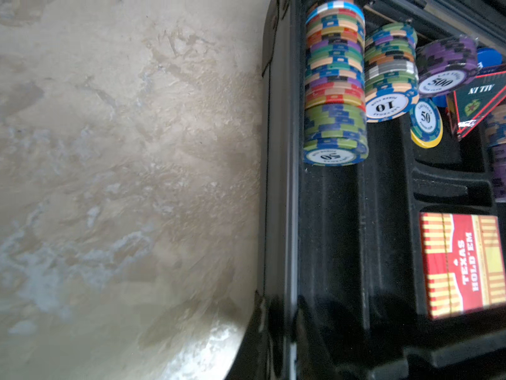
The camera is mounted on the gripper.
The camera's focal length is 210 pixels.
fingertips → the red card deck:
5.3 inches
